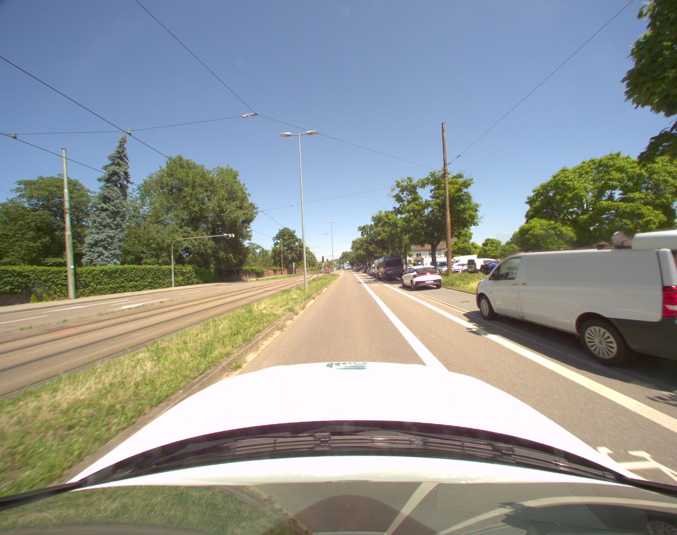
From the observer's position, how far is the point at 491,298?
6681 millimetres

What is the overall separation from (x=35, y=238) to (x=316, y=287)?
2918 centimetres

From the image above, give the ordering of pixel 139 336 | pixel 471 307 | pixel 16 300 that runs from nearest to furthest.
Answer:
pixel 139 336 < pixel 471 307 < pixel 16 300

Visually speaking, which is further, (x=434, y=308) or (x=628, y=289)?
(x=434, y=308)

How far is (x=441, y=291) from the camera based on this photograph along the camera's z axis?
13.8m

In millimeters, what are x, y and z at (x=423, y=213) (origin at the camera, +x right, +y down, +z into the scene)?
(6568, -4230, 20741)

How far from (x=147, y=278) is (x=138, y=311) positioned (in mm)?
16633

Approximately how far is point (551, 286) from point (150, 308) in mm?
15993

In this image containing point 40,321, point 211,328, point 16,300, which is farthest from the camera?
point 16,300

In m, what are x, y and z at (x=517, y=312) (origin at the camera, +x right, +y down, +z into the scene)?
(3.93, 1.04, 5.73)

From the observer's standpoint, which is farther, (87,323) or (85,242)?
(85,242)

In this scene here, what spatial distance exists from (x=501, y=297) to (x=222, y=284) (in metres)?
35.7

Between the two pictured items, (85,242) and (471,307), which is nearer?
(471,307)

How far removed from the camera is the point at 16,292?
15385 mm

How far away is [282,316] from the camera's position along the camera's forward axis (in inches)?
297

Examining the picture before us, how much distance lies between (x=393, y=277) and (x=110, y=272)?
25025 mm

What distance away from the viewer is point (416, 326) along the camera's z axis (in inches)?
259

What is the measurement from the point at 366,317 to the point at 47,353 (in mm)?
7642

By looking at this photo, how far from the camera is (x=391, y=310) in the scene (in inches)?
355

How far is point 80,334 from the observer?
25.0 feet

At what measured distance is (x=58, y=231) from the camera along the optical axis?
25.7m

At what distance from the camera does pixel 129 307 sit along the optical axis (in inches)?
547

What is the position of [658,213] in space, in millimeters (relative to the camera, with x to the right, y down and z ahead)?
(32154, -5302, 25801)
